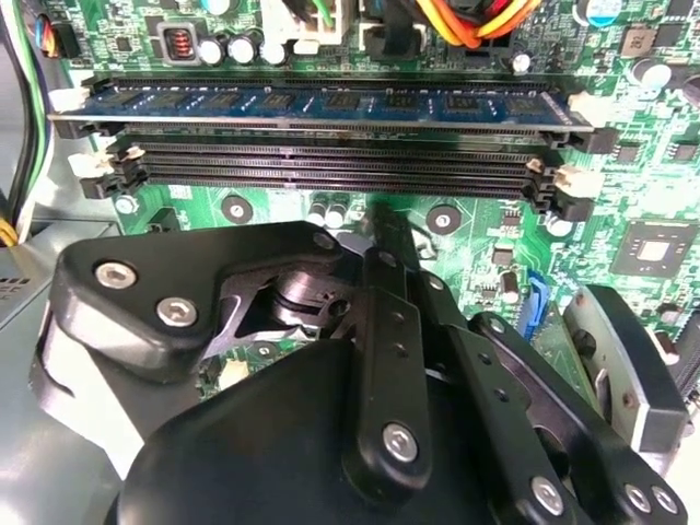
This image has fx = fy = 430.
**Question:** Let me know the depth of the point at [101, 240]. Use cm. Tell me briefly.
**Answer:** Maybe 7.9 centimeters.

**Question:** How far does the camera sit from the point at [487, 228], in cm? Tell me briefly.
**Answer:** 15.2 centimeters from the camera.

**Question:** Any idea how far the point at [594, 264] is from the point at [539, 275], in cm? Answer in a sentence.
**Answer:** They're about 1.9 centimeters apart.

